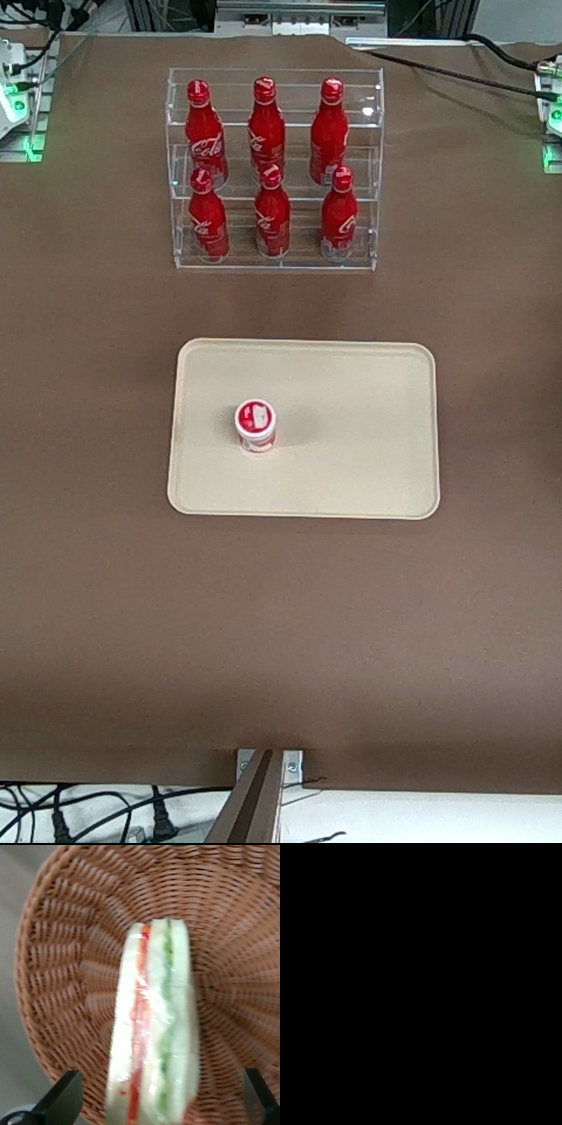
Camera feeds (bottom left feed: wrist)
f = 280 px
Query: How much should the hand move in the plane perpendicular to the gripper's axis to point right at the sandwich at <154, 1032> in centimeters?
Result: Left: 0.4 cm; up: 1.4 cm
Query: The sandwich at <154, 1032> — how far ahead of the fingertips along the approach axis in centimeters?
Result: 1.0 cm
